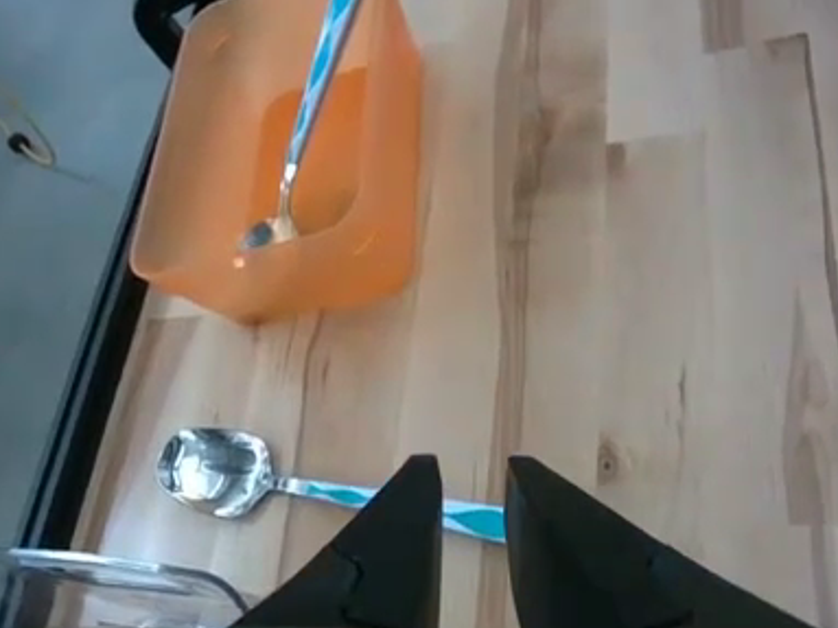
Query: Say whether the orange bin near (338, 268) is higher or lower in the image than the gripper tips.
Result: higher
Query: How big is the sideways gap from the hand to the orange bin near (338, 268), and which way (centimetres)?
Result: left by 4.3
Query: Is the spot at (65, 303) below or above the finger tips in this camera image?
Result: above
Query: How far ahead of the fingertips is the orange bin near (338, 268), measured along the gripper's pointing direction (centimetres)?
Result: 21.8
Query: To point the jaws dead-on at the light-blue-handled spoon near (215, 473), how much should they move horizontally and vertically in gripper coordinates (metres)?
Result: left by 0.099 / down by 0.104
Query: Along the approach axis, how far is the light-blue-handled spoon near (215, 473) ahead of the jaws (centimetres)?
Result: 19.1
